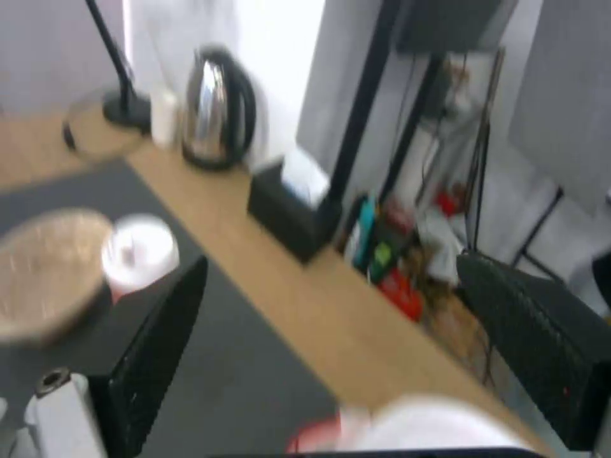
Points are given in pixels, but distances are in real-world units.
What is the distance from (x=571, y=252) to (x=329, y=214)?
7.676ft

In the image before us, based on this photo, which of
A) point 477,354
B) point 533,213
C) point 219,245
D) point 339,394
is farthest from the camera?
point 533,213

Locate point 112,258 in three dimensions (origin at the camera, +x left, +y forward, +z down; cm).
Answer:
(23.1, 36.9, 2.4)

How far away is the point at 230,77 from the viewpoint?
750 mm

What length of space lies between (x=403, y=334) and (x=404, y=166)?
107.1 centimetres

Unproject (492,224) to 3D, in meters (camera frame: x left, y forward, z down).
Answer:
(-1.494, 2.442, -0.041)

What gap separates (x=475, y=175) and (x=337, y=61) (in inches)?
72.91

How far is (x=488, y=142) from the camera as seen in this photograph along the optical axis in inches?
86.08

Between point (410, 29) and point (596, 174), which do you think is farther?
point (596, 174)

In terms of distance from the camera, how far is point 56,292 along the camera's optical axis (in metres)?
0.499

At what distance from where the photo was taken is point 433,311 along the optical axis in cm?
192.8

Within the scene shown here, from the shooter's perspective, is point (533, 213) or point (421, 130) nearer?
point (421, 130)

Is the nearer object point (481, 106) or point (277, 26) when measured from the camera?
point (277, 26)

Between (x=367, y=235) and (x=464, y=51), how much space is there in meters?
0.519

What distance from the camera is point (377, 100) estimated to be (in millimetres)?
1041

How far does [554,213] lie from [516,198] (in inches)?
9.52

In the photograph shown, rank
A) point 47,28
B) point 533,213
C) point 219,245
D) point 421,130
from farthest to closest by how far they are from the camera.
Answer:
point 533,213 > point 421,130 > point 47,28 > point 219,245

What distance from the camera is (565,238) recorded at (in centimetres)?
218.4

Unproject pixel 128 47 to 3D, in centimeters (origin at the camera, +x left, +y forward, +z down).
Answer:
(67.0, 116.2, -52.5)

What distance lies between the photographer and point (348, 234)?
47.78 inches

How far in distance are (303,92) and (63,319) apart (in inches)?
22.03

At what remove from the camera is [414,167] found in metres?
1.613

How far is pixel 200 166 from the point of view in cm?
84.3
